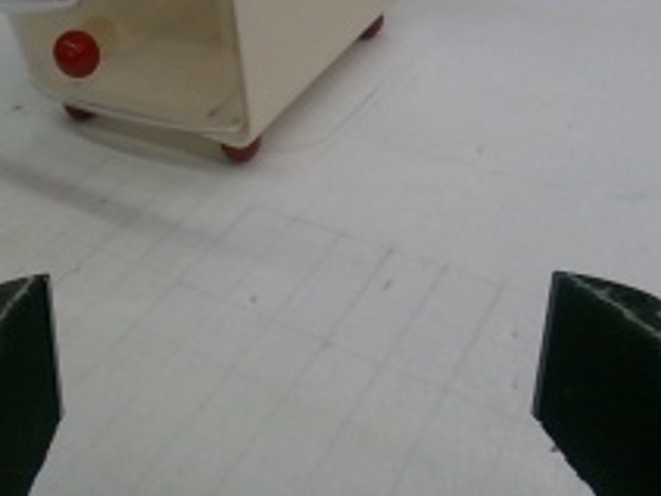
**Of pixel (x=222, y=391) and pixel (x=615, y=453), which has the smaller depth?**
pixel (x=615, y=453)

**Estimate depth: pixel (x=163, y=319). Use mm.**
approximately 221mm

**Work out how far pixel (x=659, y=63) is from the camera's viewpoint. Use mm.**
approximately 337mm

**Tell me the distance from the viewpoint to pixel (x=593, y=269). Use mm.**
approximately 236mm

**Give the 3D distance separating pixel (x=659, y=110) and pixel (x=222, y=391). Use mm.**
approximately 222mm

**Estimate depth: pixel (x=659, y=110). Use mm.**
approximately 307mm

